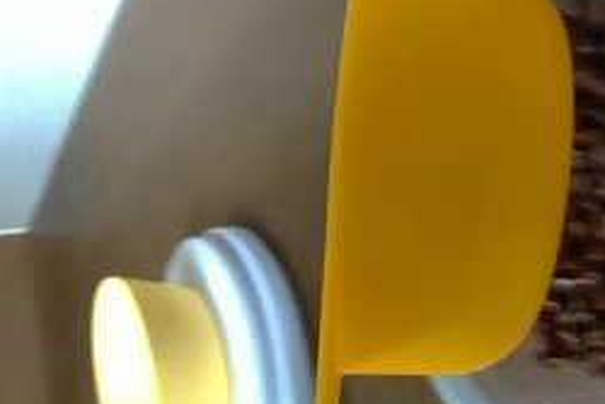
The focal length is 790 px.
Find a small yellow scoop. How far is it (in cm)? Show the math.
Location: (453, 119)
Opposite edges: (327, 225), (558, 246)
Size in pixels = sqrt((558 - 327)**2 + (246 - 225)**2) = 232 px
Physical size ~ 3.0 cm
Distance = focal length * physical size / size in pixels = 790 * 3.0 / 232 = 10.2 cm
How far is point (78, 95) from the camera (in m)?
0.831
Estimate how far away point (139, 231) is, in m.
0.693
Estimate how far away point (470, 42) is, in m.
0.100
